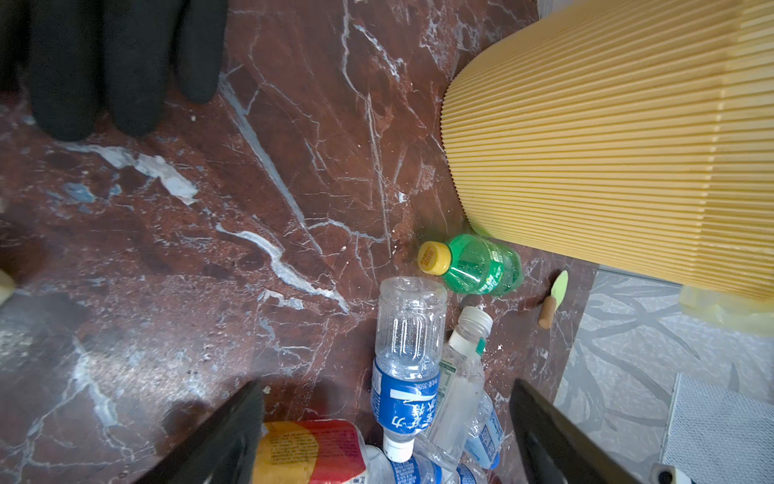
Looking at the image, are the gripper's fingertips to the left or to the right of the black glove at (103, 46)?
right
The black glove at (103, 46): which way does the yellow cap at (433, 259) have to move to get there, right or left?
left
The black glove at (103, 46) is the target. Does the yellow cap at (433, 259) need to go farther from the camera or closer to it to reach it? Answer with one word.
closer
In the image, is the yellow cap at (433, 259) down or up with respect to the black glove at (103, 46)?
down
